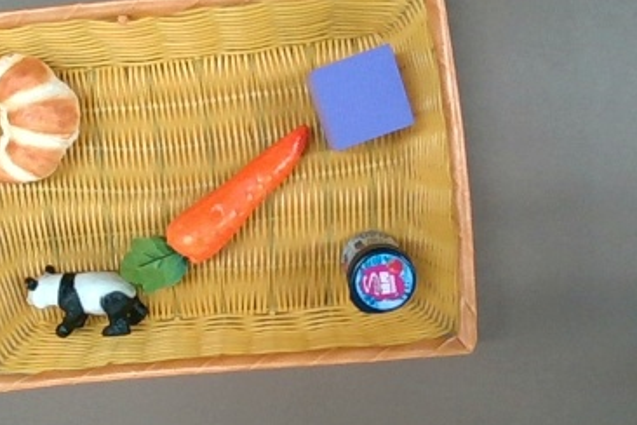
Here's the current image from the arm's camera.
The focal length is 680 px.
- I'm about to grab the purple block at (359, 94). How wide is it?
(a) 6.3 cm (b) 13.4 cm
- (a) 6.3 cm
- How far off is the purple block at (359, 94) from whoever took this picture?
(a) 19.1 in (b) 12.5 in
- (a) 19.1 in
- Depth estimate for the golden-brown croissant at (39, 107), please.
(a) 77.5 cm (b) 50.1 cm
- (b) 50.1 cm
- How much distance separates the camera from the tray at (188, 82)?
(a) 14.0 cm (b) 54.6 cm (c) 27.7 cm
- (b) 54.6 cm
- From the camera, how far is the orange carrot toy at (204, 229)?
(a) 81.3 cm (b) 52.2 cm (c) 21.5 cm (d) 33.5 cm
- (b) 52.2 cm
